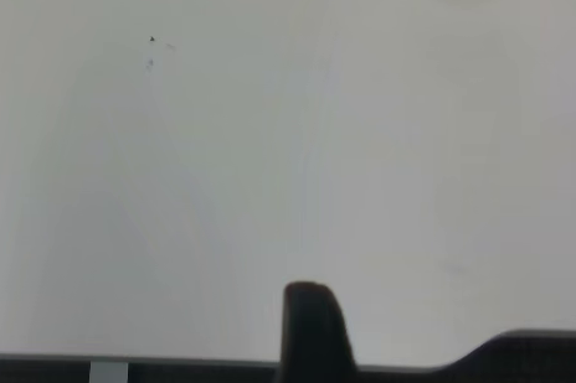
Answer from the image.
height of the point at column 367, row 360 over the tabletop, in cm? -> 0.0
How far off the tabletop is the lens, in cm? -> 46.5
